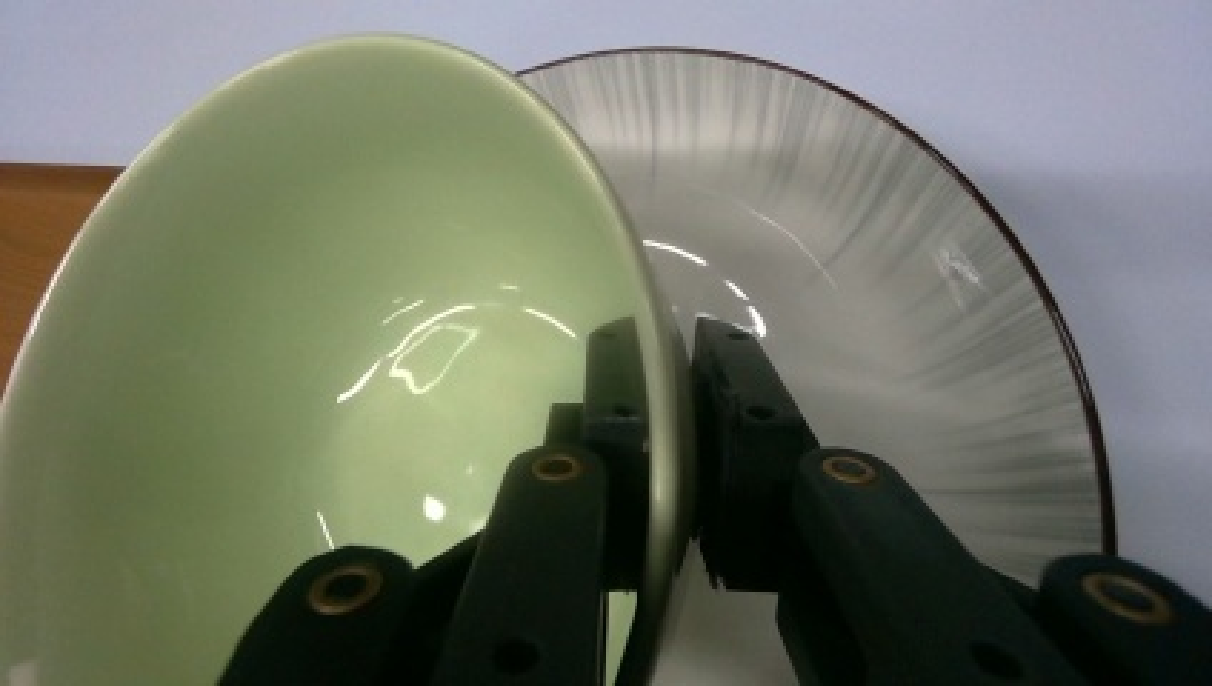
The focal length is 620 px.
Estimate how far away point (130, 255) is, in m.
0.150
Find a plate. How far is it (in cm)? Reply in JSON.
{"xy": [884, 312], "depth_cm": 12.0}
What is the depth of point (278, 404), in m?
0.179
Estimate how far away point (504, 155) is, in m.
0.125
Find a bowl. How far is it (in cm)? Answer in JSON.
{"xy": [330, 355], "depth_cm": 18.2}
